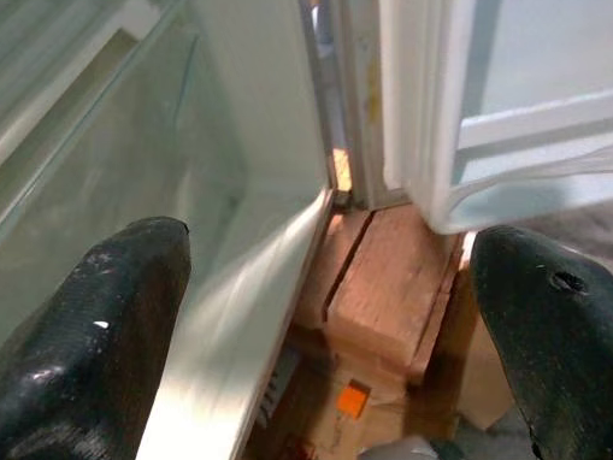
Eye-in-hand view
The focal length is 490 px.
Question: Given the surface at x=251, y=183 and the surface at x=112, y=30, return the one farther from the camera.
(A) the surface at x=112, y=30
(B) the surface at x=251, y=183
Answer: B

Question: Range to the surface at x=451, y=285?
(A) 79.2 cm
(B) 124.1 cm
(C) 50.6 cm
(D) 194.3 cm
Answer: C

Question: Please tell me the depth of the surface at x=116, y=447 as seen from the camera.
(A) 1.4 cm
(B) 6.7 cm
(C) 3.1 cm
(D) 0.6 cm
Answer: B

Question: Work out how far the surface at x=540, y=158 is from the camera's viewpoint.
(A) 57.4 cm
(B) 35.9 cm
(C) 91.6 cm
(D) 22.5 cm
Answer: B

